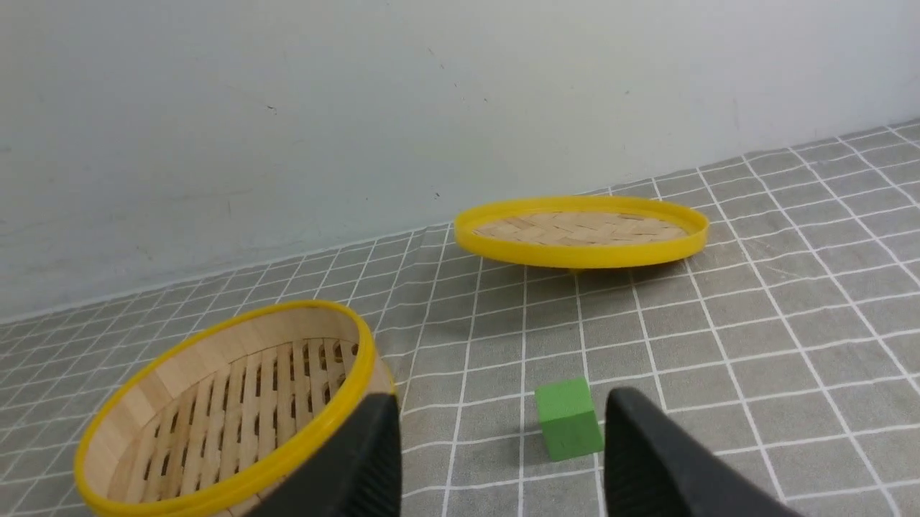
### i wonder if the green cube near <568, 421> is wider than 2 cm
yes

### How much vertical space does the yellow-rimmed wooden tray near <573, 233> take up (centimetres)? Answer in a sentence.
Its top is 8.7 cm up.

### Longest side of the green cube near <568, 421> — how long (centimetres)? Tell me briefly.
Approximately 4.6 cm.

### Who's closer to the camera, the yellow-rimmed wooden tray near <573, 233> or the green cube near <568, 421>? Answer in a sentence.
The green cube is the nearer one.

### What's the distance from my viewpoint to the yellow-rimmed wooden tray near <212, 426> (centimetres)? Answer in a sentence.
That's 50.7 cm.

